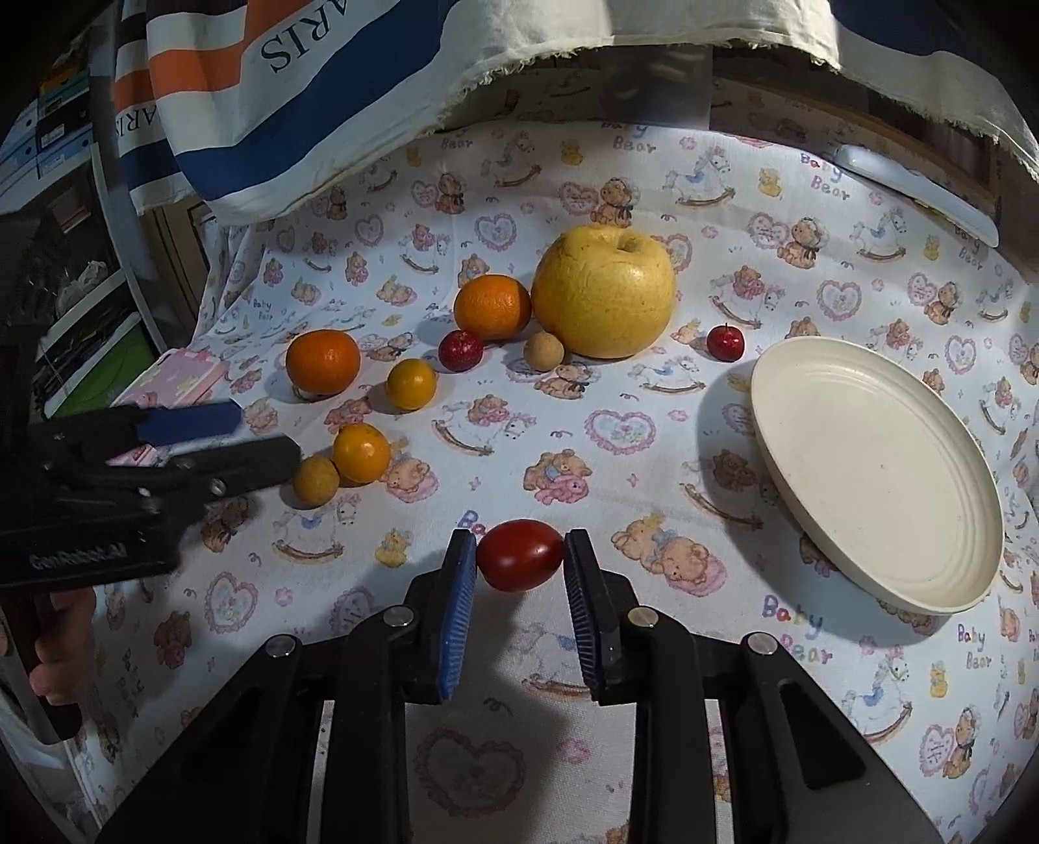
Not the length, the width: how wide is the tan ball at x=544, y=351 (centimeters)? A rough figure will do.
about 2 centimeters
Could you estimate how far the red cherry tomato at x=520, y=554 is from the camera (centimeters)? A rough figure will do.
about 12 centimeters
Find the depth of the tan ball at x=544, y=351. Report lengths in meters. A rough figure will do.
about 0.23 meters
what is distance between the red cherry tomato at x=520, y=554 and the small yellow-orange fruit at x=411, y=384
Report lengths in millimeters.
about 128 millimeters
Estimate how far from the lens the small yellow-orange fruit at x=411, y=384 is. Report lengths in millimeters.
about 211 millimeters
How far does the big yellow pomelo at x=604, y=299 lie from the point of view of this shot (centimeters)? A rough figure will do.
about 20 centimeters
